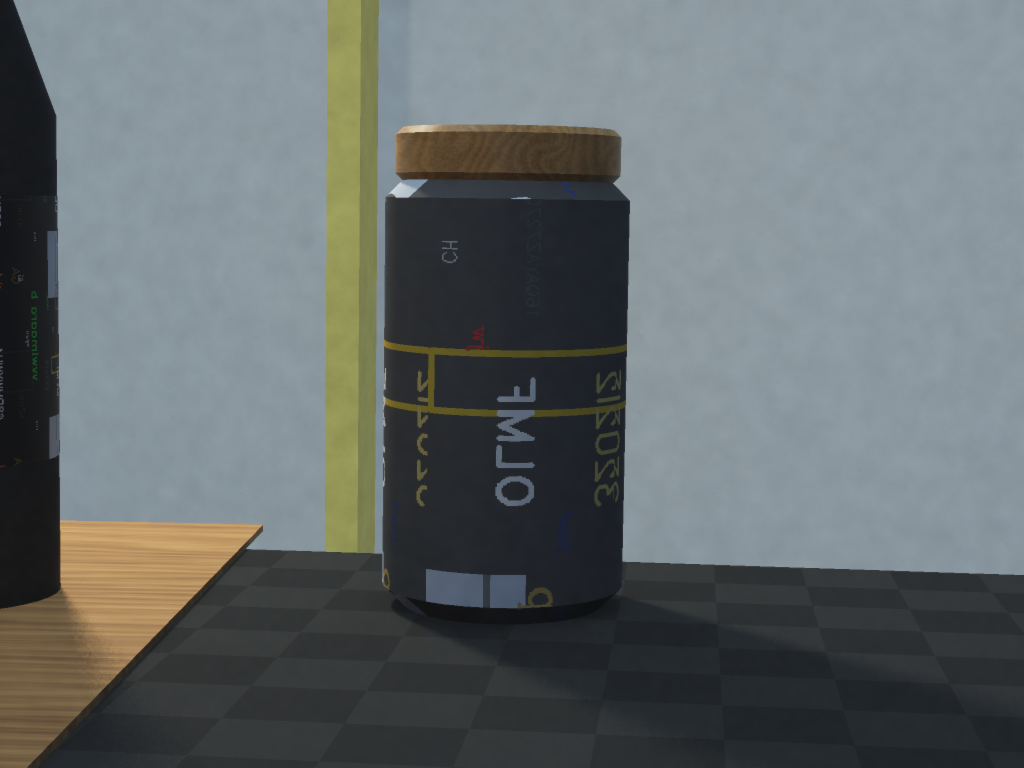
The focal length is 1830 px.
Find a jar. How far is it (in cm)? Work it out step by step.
Location: (505, 372)
Endpoints: (503, 623), (508, 125)
Size in pixels = sqrt((508 - 503)**2 + (623 - 125)**2) = 498 px
Physical size ~ 13.7 cm
Depth = focal length * physical size / size in pixels = 1830 * 13.7 / 498 = 50.3 cm
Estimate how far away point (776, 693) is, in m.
0.443
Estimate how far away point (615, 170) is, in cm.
51.6
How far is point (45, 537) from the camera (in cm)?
52.3
